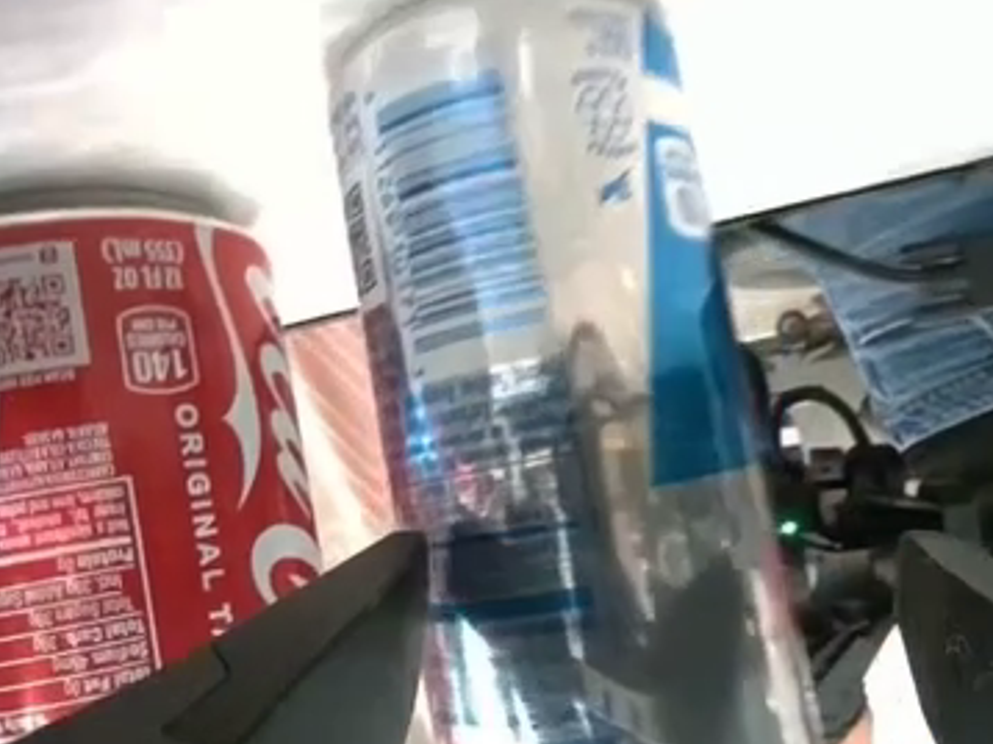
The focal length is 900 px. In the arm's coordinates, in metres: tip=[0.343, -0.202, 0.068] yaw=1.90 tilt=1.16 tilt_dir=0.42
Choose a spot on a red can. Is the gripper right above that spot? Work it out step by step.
Red can: at (142, 542)
Spot straight below the gripper: (656, 567)
Offset right in the picture ~ -0.077 m
Offset up in the picture ~ -0.033 m (measured in the arm's xy plane; from this camera angle, the point appears above the landing spot)
Picture right, in the arm's axes = (cos(yaw), sin(yaw)) = (cos(1.90), sin(1.90)) = (-0.323, 0.946)
Picture up, in the arm's axes = (-sin(yaw), cos(yaw)) = (-0.946, -0.323)
Move = offset right * picture right + offset up * picture up = -0.077 * (-0.323, 0.946) + (-0.033) * (-0.946, -0.323) = (0.056, -0.062) m
Target = tip + move = (0.343, -0.202) + (0.056, -0.062) = (0.399, -0.264) m
Length of the move = sqrt(0.056**2 + (-0.062)**2) = 0.084 m
Lined up (within 0.02 m)? 0.084 >= 0.02, so no
